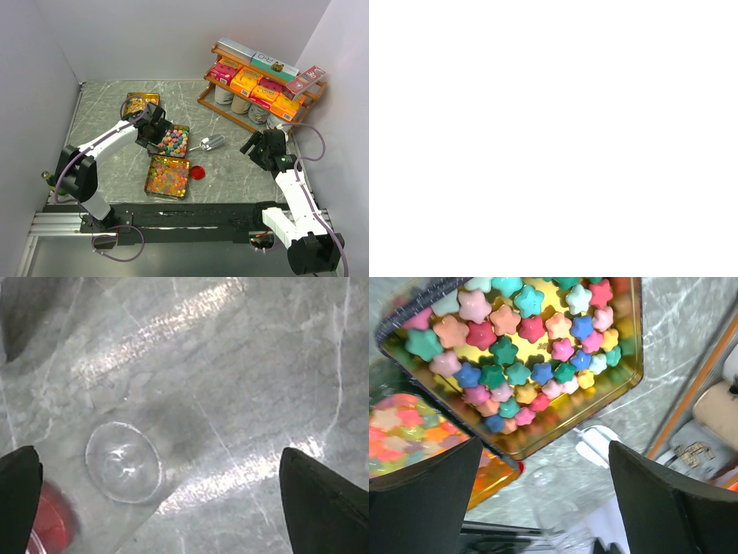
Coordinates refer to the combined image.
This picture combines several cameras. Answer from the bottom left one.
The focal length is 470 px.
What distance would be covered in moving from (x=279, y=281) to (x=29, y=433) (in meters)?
0.20

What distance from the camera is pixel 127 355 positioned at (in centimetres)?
28.4

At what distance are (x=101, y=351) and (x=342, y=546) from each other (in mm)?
223

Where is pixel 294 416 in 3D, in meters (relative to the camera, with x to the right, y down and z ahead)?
(0.060, 0.001, 0.254)

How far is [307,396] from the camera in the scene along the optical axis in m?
0.25

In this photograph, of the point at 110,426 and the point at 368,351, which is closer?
the point at 368,351

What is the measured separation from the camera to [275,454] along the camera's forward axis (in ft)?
0.87

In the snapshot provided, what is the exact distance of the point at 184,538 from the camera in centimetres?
30.5

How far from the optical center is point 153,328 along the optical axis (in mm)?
273

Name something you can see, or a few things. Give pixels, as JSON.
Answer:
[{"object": "small clear cup", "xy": [124, 463]}]

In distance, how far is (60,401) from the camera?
1.030ft

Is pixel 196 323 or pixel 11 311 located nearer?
pixel 196 323

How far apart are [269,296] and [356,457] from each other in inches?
3.77

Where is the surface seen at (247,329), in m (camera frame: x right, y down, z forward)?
(0.034, -0.046, 0.251)

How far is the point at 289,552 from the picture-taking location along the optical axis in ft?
0.91

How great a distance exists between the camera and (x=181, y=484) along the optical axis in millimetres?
295

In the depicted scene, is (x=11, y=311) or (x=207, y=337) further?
(x=11, y=311)

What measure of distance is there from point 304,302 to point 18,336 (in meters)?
0.19
